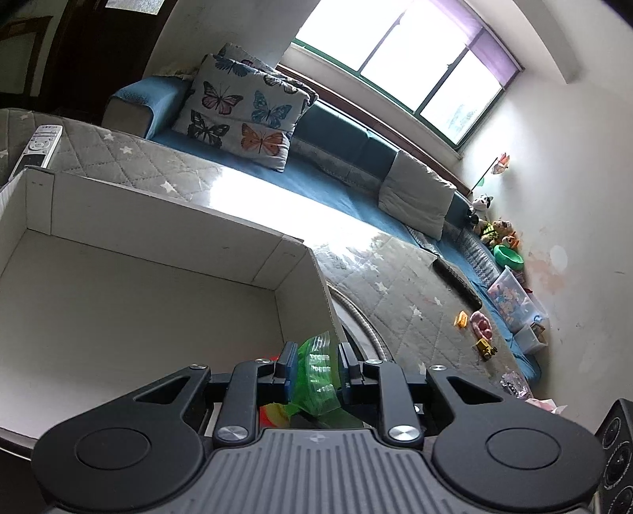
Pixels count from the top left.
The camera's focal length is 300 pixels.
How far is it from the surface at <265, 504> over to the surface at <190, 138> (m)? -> 1.426
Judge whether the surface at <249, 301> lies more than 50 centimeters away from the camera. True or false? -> False
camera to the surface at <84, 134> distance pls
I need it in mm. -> 303
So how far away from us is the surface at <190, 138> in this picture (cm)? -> 115.2
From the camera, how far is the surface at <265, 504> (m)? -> 0.044
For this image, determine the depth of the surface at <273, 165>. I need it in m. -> 1.358
